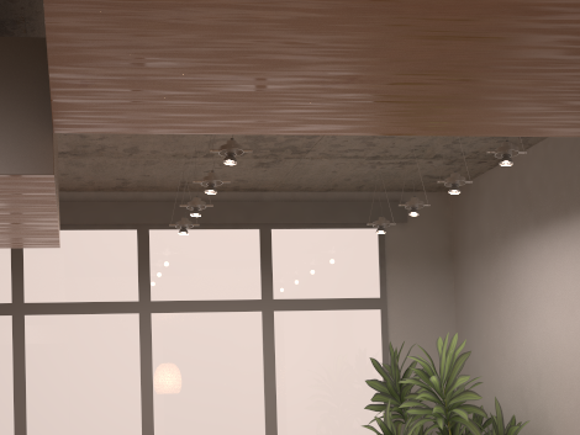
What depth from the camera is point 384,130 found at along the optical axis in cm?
468

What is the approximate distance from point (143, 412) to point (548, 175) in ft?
11.9

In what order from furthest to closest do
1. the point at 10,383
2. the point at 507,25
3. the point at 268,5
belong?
the point at 10,383
the point at 507,25
the point at 268,5

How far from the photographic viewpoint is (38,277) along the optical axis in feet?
28.6

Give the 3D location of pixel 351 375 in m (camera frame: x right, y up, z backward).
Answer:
(0.51, -1.32, -9.08)

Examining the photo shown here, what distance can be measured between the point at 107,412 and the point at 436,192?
3.36 meters

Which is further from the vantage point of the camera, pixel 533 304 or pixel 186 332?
pixel 186 332

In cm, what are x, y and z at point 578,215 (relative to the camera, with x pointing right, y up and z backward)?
(185, 0, -717)

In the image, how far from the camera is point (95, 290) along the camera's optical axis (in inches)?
346

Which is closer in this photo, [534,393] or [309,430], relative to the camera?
[534,393]

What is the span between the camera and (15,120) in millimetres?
4481

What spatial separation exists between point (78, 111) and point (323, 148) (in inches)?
144

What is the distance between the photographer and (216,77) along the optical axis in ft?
12.6

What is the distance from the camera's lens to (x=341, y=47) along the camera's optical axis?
141 inches

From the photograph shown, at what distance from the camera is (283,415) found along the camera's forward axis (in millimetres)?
8912

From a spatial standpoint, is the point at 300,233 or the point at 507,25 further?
the point at 300,233

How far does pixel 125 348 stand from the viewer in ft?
28.7

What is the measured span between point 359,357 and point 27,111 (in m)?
5.17

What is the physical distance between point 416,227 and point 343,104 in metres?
5.27

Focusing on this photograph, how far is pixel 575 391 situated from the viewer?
23.4ft

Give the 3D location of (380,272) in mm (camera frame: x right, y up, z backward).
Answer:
(764, -476, -9268)

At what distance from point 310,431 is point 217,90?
544 centimetres

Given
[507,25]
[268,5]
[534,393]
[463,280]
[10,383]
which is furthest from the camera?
[463,280]
